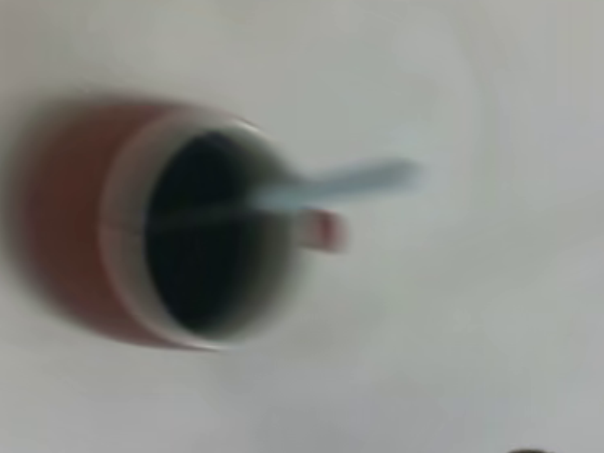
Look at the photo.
What's the camera's distance to the point at (x=385, y=226), in centimetres? 52.2
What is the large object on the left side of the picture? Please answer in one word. Mug
Verify: the point at (x=491, y=336) has smaller depth from the camera than the point at (x=135, y=302). no
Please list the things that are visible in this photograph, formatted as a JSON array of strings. ["red mug with a pale interior", "dark liquid", "light-coloured spoon or stirrer", "pale surface", "small dark object at the bottom edge"]
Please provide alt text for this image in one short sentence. A blurry view of a red mug holding a dark drink and a light-coloured utensil on a pale surface.
Depth estimate for the cup at (x=73, y=247), please. (Unit: centimetres) 35.9
